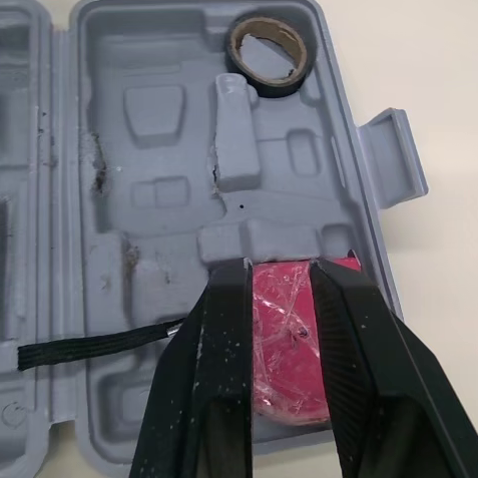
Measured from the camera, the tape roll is 0.193 m away.
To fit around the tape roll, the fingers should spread 0.043 m.
